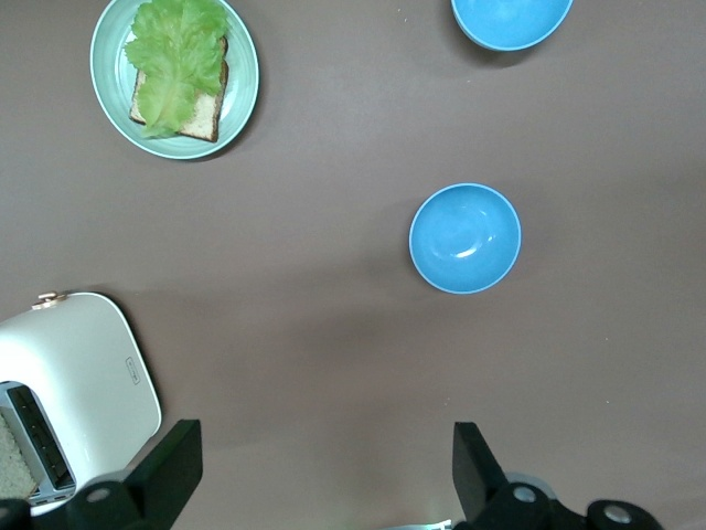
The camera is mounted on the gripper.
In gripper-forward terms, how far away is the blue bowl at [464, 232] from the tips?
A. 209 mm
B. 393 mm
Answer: B
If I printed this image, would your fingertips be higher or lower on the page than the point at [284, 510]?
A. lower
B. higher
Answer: B
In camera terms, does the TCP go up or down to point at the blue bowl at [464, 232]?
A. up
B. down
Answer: A
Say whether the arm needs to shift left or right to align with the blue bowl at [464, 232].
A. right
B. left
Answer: A
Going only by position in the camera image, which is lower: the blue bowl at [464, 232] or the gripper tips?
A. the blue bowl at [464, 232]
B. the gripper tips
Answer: B
